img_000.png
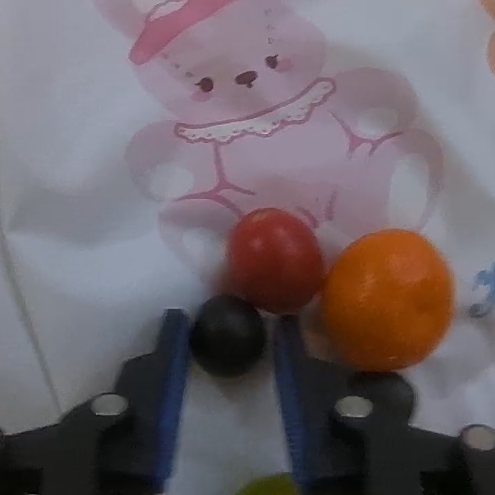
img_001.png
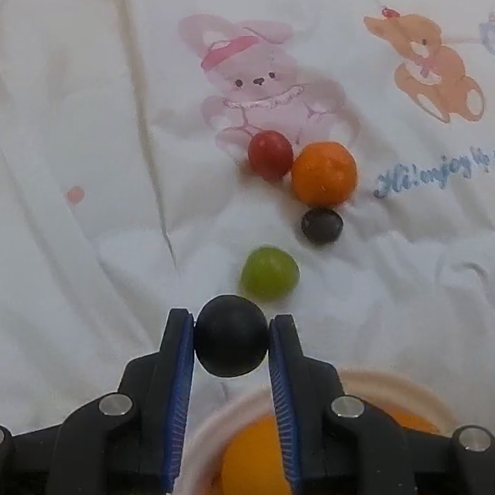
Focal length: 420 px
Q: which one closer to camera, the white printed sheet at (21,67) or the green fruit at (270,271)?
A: the green fruit
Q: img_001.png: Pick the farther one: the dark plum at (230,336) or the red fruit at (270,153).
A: the red fruit
